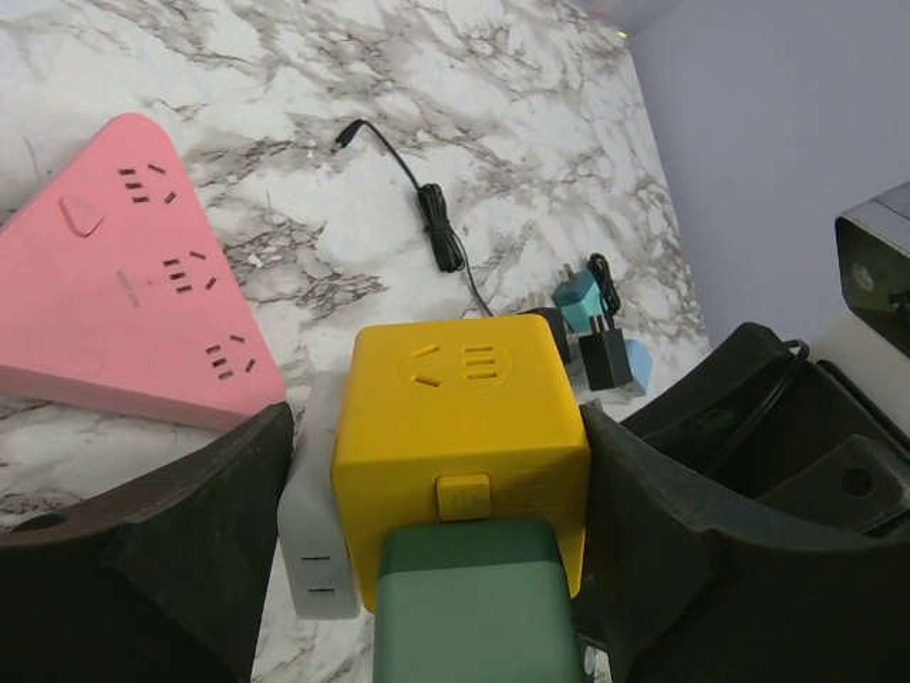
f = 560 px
Estimate the left/right move needed to align the gripper with the white adapter. -> Left 2.8 cm
Along the viewing direction, how far away is the pink triangular power strip? -> 22.0 cm
Determine the left-right offset of the yellow cube from the fingertips. -> Right 0.7 cm
What lateral offset do the fingertips have to make up to be aligned with the pink triangular power strip? -> Left 12.5 cm
